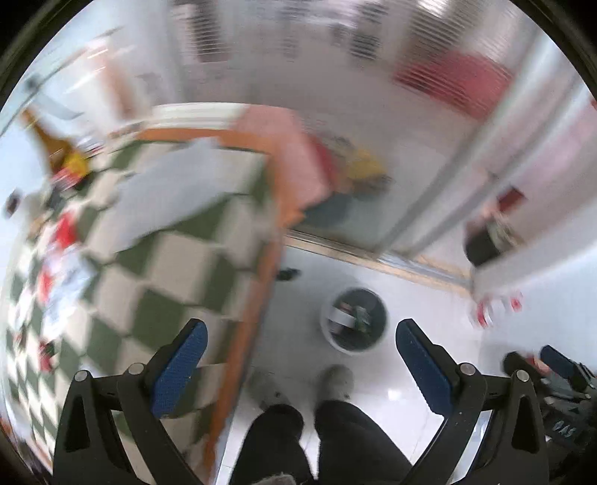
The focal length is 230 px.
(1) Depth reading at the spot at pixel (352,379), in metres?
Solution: 0.895 metres.
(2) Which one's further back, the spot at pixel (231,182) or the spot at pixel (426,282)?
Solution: The spot at pixel (426,282).
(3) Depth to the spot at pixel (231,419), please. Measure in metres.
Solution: 0.786 metres.
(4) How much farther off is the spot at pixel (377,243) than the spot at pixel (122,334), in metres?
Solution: 0.771 metres.
